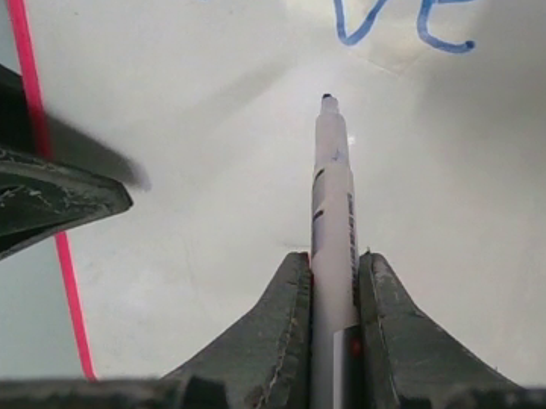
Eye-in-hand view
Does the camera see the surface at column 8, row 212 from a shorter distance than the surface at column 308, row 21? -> no
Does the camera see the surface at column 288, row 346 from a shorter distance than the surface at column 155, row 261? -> yes
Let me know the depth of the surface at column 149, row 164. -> approx. 262 mm
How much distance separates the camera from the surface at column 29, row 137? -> approx. 273 mm
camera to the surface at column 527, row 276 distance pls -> approx. 244 mm
